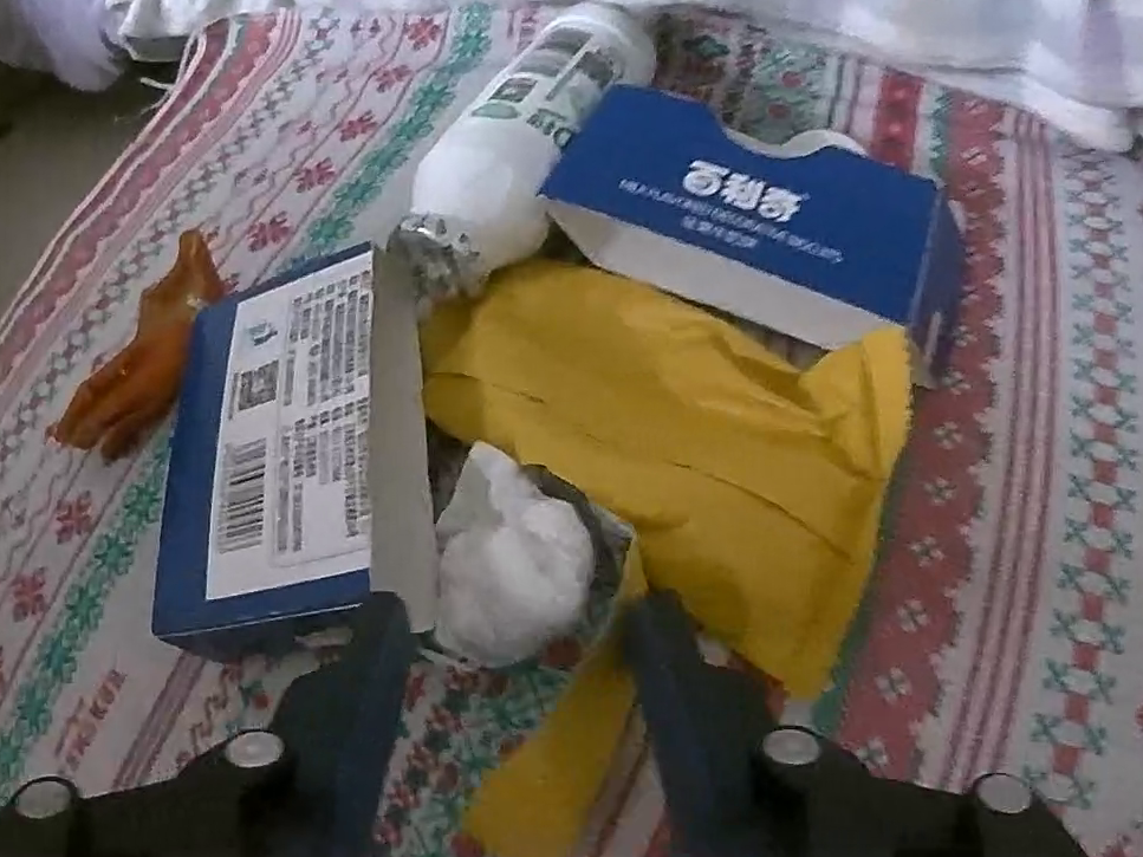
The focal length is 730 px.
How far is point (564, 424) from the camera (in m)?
0.144
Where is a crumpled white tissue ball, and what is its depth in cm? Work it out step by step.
Location: (514, 566)
Edges: (469, 662), (546, 493)
Size in the image = sqrt((546 - 469)^2 + (662 - 493)^2) = 186 px
True size ≈ 3.4 cm
Depth = focal length * true size / size in the image = 730 * 3.4 / 186 = 13.3 cm
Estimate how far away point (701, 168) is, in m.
0.162
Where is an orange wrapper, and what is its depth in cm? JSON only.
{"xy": [142, 365], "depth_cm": 18.7}
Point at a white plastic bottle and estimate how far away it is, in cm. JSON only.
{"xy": [508, 164], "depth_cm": 16.7}
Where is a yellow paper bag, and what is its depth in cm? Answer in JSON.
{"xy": [697, 448], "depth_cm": 13.7}
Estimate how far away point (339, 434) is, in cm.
13.9
